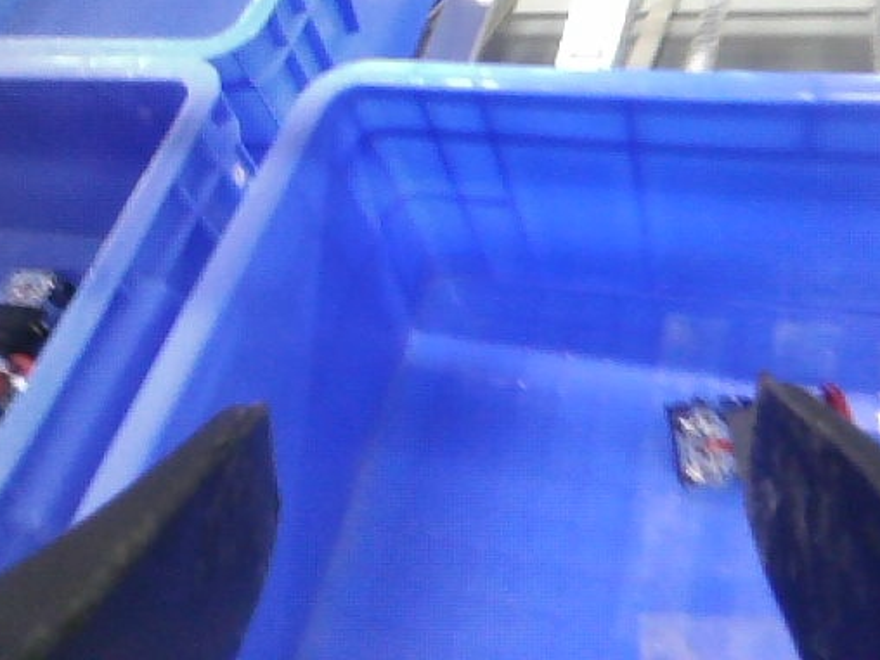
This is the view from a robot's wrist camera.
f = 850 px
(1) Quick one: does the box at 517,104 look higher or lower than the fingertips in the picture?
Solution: In the picture, the box at 517,104 appears higher than the fingertips.
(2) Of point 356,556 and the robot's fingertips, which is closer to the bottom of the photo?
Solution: Point 356,556 is nearer the bottom of the photo than the robot's fingertips.
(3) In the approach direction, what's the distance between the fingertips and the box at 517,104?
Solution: 10.1in along the approach axis.
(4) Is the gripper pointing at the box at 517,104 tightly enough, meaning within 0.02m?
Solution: Yes
